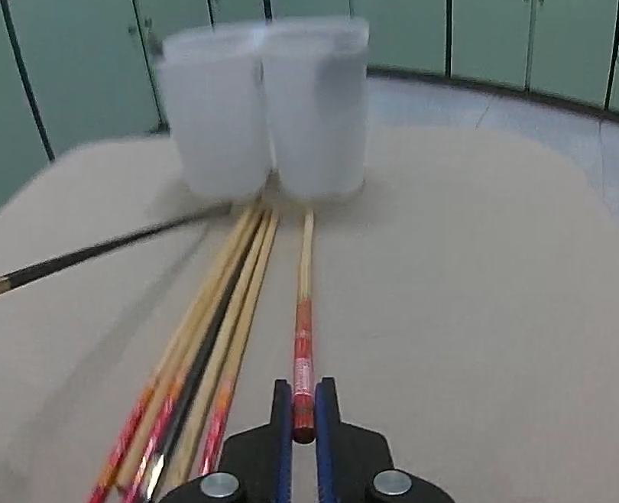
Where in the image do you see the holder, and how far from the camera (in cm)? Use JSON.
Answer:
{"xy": [316, 114], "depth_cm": 30.6}

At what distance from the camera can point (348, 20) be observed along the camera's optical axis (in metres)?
2.047

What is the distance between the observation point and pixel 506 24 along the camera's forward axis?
5.528 feet

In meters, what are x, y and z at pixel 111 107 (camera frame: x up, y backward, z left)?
(0.531, -1.549, 0.715)

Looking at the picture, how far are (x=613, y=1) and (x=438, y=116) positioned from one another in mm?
915

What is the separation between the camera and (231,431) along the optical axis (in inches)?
8.17

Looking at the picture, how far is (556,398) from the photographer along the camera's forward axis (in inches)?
7.89

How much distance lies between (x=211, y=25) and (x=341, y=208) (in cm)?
186.6

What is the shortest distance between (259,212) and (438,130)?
212 millimetres

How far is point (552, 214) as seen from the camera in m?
0.320

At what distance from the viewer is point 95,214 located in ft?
1.239

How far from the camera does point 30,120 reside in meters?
1.290

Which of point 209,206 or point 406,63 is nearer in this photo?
point 209,206

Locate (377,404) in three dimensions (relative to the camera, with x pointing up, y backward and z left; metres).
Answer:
(-0.072, -0.212, -0.032)

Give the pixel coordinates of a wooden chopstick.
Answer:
(303, 287)

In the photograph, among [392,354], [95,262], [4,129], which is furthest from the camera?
[4,129]

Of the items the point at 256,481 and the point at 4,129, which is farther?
the point at 4,129

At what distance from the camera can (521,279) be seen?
269 millimetres

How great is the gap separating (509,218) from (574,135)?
1577 mm
